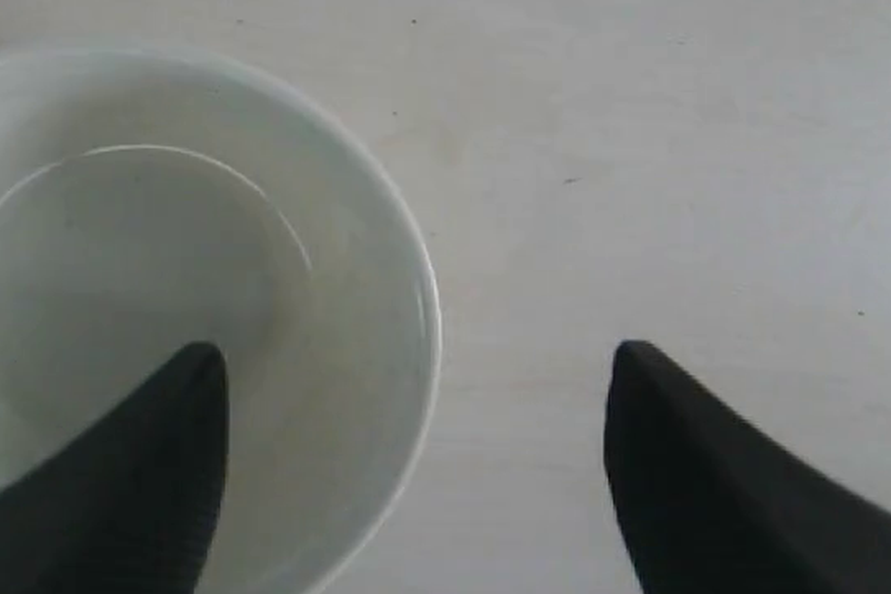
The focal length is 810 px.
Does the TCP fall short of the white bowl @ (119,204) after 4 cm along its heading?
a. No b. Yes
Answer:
b
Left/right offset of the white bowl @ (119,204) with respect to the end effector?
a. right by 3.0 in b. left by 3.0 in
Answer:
b
